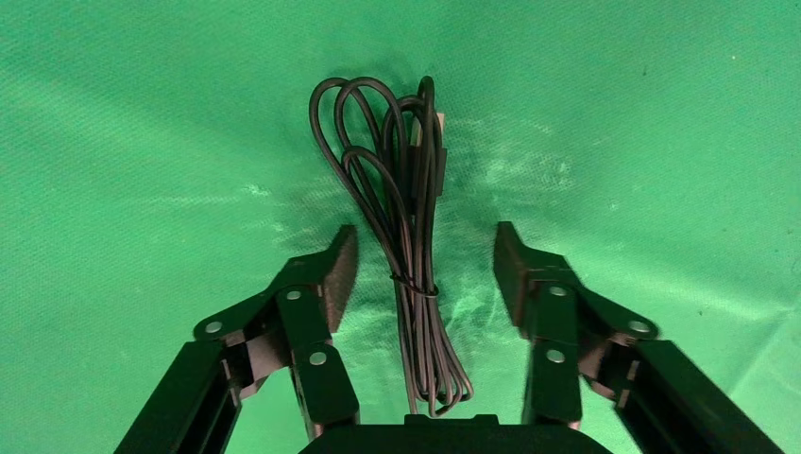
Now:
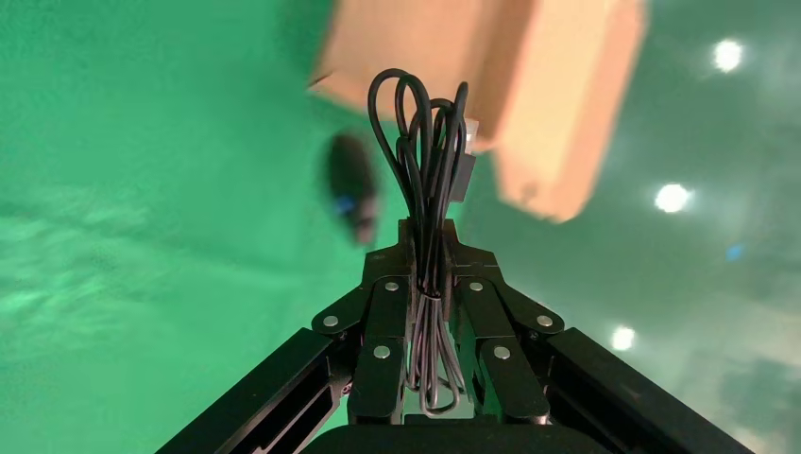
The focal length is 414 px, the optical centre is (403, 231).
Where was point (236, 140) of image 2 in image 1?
out of view
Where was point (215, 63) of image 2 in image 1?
out of view
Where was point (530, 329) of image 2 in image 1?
on the gripper
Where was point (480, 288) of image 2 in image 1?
on the gripper
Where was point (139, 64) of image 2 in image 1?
out of view
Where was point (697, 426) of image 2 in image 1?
on the gripper
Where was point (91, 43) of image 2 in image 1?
out of view
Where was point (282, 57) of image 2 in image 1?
out of view
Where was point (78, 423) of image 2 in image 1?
out of view
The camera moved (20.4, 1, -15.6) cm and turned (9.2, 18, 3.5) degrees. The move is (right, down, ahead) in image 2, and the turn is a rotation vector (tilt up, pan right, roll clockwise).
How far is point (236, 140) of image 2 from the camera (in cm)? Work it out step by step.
Match in image 1: out of view, so can't triangulate
Depth by eye ≈ 34.3 cm
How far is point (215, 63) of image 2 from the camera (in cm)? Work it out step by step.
Match in image 1: out of view, so can't triangulate
Depth by eye ≈ 32.2 cm
